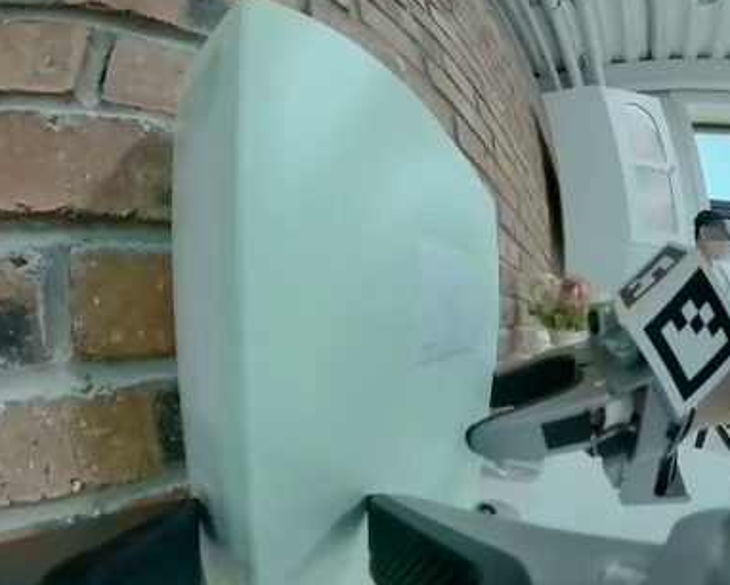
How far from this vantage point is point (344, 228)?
0.09 meters

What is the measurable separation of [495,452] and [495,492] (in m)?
0.24

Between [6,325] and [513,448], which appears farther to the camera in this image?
[513,448]

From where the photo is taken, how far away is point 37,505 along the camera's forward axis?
0.04 metres

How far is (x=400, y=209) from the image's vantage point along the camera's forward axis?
11.1 centimetres

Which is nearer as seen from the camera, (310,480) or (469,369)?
(310,480)

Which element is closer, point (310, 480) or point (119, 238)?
point (310, 480)

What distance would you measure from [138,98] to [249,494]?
164 mm

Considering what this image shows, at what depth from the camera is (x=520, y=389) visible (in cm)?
24.7

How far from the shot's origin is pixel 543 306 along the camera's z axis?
1.842 feet

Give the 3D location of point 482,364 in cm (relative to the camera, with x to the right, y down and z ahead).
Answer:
(7.0, 3.9, 16.8)

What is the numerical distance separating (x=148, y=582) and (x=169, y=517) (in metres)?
0.02

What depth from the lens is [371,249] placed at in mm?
95

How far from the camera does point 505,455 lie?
0.540ft

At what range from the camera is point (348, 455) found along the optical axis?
0.08 meters

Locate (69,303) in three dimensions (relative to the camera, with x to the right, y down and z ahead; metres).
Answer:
(-0.109, -0.002, 0.073)

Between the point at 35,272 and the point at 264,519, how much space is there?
0.389 feet
